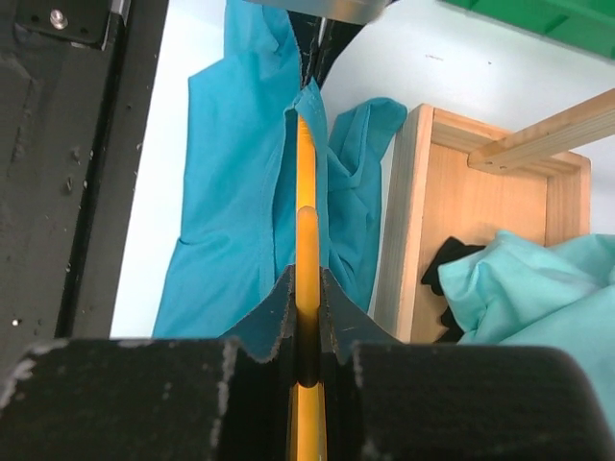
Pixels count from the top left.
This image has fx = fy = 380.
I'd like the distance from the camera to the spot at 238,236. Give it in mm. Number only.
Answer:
338
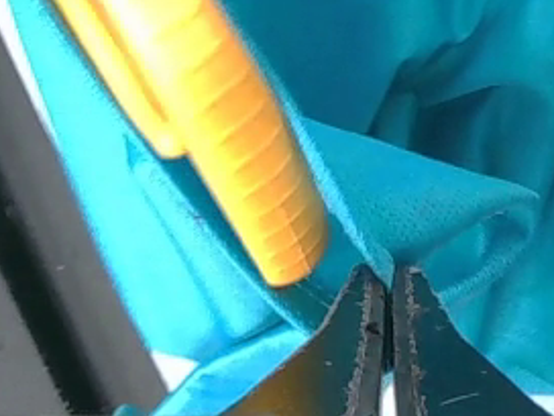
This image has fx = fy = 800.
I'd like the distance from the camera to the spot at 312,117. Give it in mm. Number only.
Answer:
249
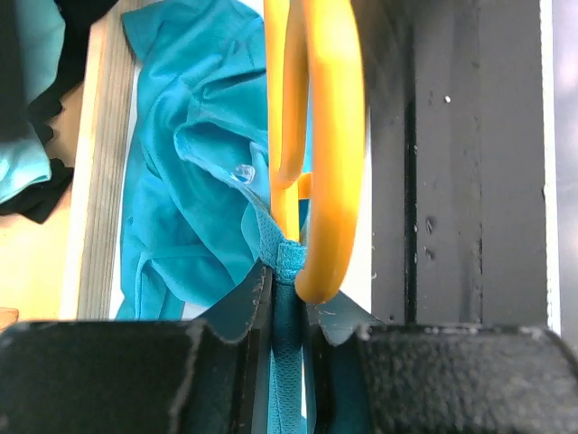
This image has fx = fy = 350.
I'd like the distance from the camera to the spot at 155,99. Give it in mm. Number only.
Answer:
326
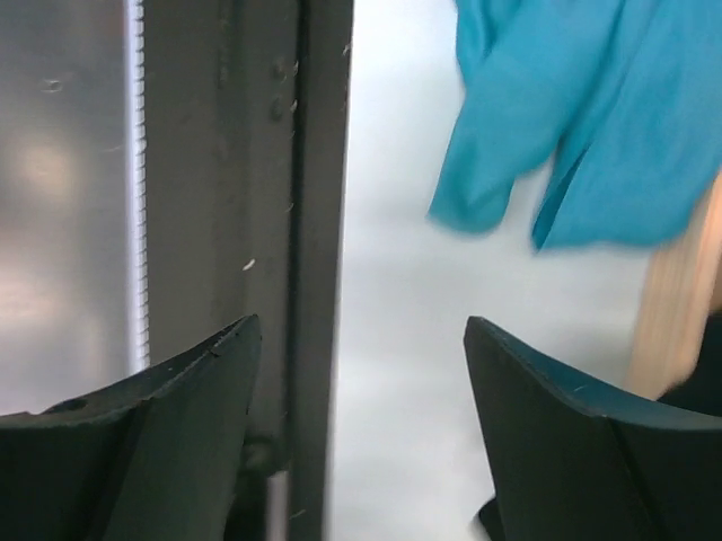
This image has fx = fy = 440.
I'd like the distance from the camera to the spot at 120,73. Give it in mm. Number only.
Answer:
337
